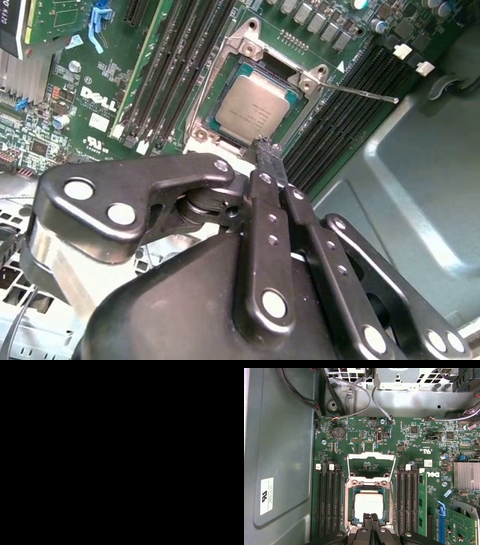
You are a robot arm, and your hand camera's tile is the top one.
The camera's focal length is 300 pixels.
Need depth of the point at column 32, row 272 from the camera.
78 millimeters
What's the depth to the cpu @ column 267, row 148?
159 millimeters
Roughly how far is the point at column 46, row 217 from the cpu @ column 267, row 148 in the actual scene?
113 millimeters
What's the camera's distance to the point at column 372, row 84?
207 millimeters
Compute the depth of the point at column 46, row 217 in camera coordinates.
65 millimeters
